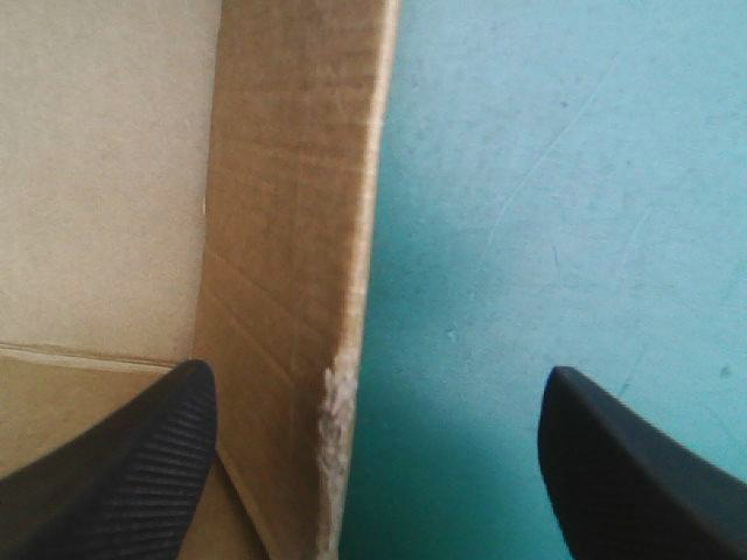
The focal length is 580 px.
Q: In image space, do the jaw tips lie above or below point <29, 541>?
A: above
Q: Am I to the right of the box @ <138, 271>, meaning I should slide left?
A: yes
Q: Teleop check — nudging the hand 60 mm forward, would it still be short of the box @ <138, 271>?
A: yes
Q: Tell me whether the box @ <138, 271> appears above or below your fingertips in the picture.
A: above
